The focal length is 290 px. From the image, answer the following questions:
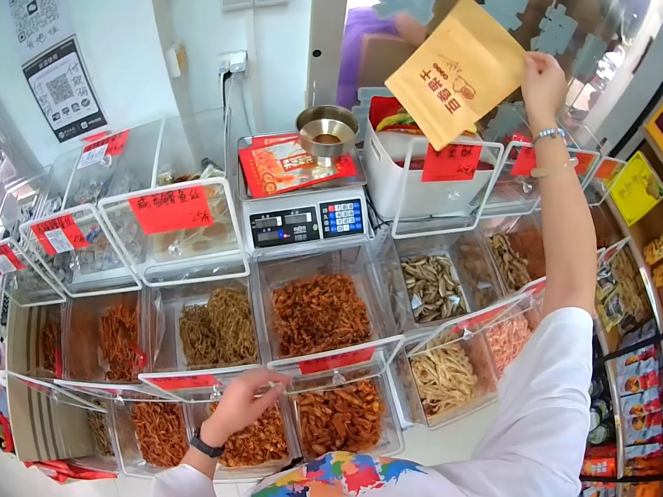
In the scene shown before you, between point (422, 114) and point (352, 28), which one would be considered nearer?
point (422, 114)

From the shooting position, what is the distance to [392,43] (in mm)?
945

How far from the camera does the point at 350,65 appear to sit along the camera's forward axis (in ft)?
3.438

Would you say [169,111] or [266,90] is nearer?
[169,111]

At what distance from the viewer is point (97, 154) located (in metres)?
0.548

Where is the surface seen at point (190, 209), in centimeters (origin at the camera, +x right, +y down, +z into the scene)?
(-26.8, -7.3, 50.6)

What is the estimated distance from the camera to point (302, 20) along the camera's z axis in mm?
611

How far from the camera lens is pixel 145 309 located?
24.19 inches

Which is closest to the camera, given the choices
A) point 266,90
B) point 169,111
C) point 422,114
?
point 422,114

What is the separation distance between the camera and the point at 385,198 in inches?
29.73

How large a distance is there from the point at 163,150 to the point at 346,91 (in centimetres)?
78.4

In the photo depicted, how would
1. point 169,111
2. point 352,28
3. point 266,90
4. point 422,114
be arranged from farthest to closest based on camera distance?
point 352,28 > point 266,90 > point 169,111 > point 422,114

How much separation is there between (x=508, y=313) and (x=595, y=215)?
713 millimetres

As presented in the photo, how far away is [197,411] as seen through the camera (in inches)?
26.89

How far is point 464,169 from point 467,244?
0.394 metres

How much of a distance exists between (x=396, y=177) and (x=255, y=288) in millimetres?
424

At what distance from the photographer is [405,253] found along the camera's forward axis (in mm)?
998

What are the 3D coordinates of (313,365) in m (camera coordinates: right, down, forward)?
(-0.038, 0.244, 0.575)

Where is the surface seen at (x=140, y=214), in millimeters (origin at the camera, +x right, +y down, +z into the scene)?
(-371, -65, 480)

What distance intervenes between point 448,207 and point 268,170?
1.753ft

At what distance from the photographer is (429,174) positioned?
0.644 metres

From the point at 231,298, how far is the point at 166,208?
1.278 feet

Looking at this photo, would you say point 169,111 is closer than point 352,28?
Yes
